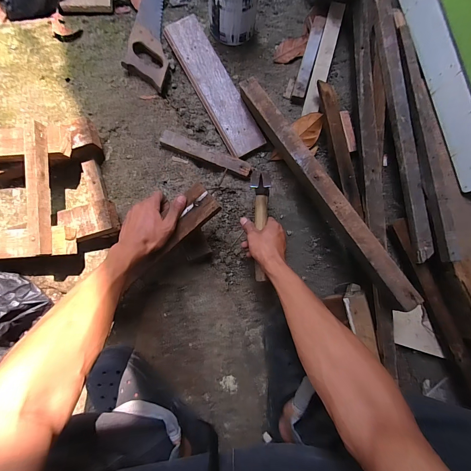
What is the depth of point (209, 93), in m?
0.625
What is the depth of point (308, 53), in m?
0.639
